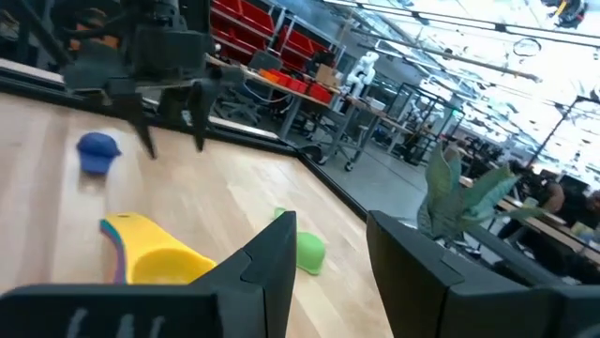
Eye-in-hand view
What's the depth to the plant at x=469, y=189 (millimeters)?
About 454 mm.
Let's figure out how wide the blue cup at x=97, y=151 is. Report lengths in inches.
About 2.1 in.
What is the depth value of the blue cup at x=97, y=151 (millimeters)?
About 440 mm.
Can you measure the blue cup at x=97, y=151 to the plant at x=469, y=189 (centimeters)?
About 55.4 cm.
